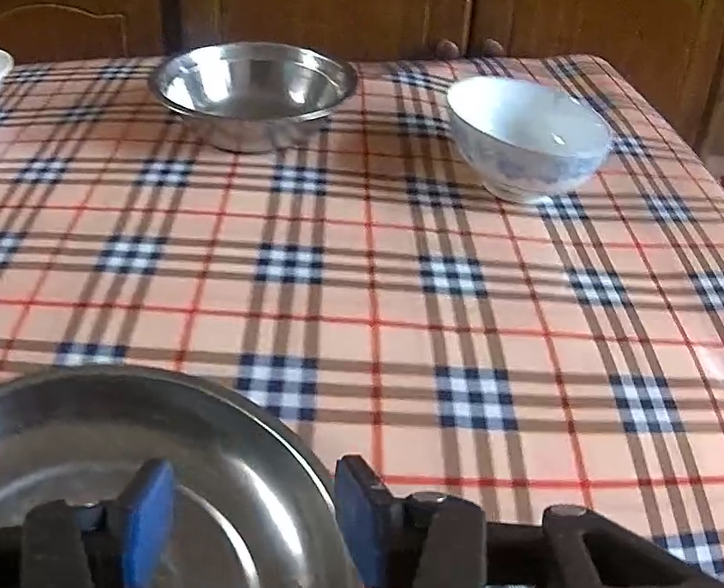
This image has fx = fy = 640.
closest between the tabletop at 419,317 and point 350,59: the tabletop at 419,317
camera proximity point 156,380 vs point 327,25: point 156,380
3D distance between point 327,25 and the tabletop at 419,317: 21.1in
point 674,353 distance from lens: 14.0in
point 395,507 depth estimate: 3.8in
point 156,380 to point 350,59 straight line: 24.5in
